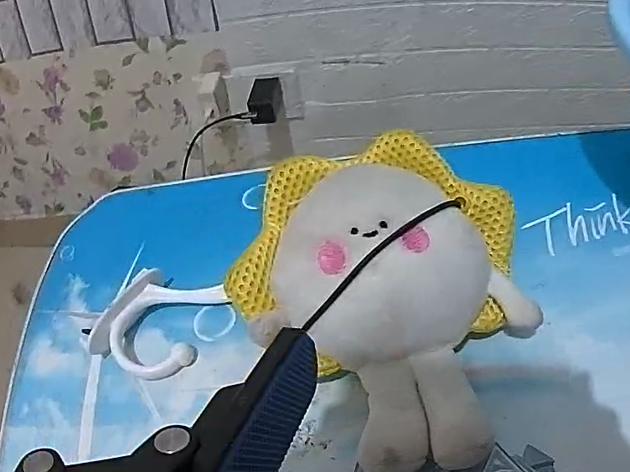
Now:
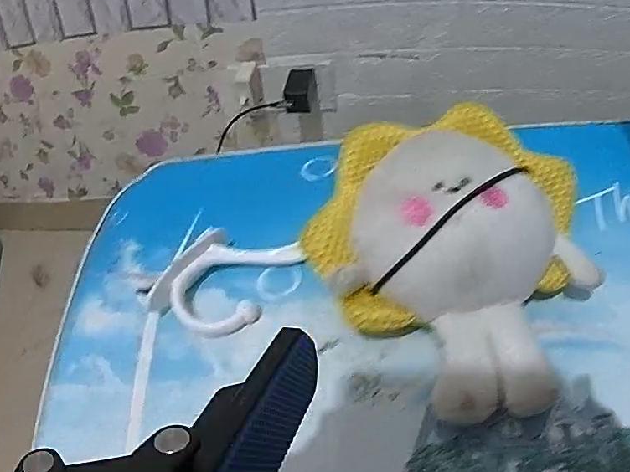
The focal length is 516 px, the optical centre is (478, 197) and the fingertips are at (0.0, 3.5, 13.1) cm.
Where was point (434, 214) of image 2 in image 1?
[350, 260]
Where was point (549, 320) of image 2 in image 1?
[487, 361]
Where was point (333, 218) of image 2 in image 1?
[256, 261]
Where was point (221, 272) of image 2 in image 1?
[160, 311]
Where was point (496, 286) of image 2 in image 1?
[422, 333]
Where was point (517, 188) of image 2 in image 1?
[444, 226]
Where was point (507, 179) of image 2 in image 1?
[433, 217]
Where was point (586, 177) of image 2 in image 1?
[532, 200]
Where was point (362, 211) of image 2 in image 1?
[282, 254]
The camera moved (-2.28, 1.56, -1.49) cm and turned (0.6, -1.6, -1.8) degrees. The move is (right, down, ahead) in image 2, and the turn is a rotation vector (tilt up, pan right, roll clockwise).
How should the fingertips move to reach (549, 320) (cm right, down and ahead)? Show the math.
Match in image 1: (487, 361)
Lens distortion: small
With the camera's turn undone = (487, 361) rotated by (-0.6, 1.6, 1.8) degrees = (496, 368)
Shift in x = 496 − 549 = -53 px
Pixels from centre = 496 − 478 = 18 px
Depth = (focal length × move right − pixels from centre × move ahead) / shift = (516 × (-2.28) − 18 × (-1.49)) / (-53) = (-1176.48 − (-26.82)) / (-53) = -1149.66 / (-53) = 21.7 cm
Right of the camera ≈ 3.1 cm
Down from the camera ≈ 5.3 cm
From the fingertips = (right, down, depth) − fingertips = (3.1, 5.3, 21.7) − (0.0, 3.5, 13.1) = (3.1, 1.8, 8.6) cm
If I closed now, would that point be between the fingertips? no
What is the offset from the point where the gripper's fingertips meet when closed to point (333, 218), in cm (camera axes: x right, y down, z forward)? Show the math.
Match in image 1: (256, 261)
Lens distortion: too large to triangulate
Estimated depth ≈ 20.0 cm
Right of the camera ≈ -5.8 cm
Down from the camera ≈ 0.9 cm
From the fingertips = (right, down, depth) − fingertips = (-5.8, 0.9, 20.0) − (0.0, 3.5, 13.1) = (-5.8, -2.6, 6.9) cm
If I closed now, would that point be between the fingertips? no
